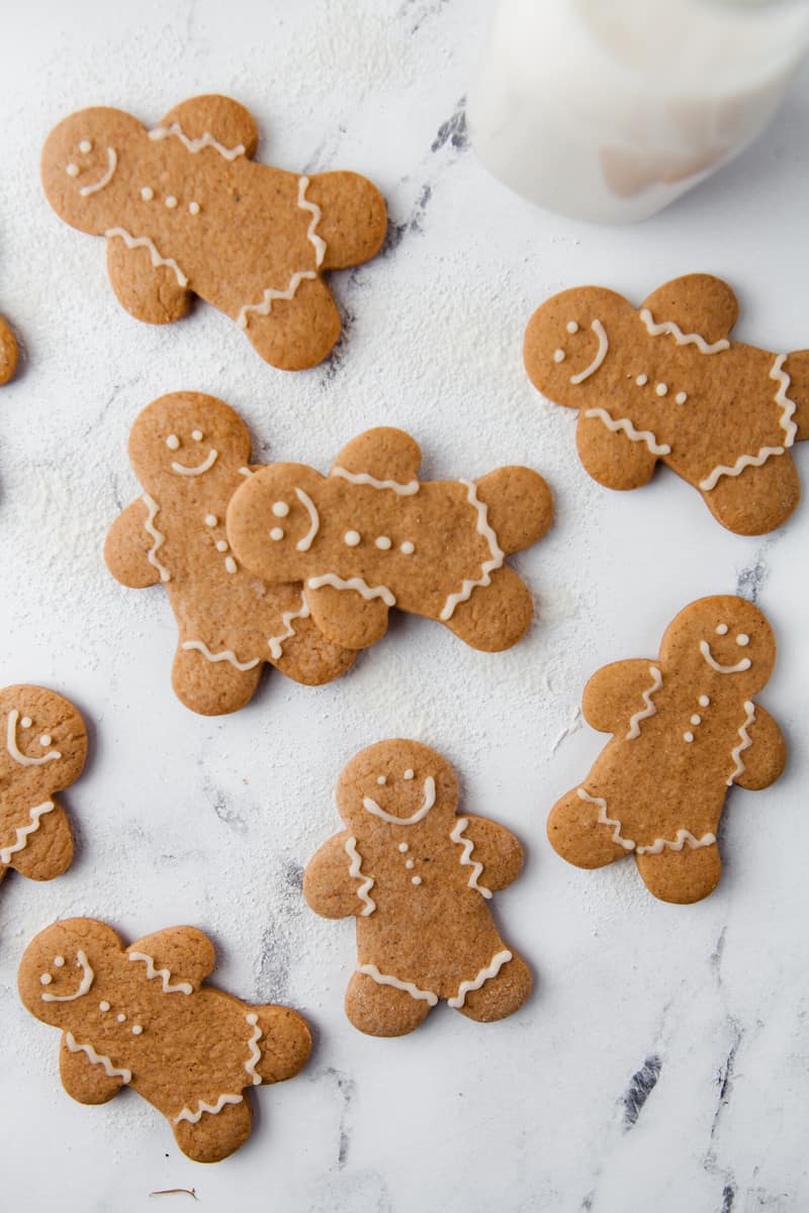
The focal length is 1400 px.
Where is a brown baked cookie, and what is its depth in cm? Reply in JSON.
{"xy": [212, 222], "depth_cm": 37.8}
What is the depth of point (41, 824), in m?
0.40
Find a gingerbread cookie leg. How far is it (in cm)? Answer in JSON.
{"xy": [293, 327], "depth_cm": 38.1}
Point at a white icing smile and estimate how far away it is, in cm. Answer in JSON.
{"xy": [414, 815], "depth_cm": 39.5}
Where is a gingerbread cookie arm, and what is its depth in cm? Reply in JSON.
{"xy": [211, 126], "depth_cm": 37.7}
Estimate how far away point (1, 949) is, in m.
0.41
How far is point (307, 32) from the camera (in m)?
0.38
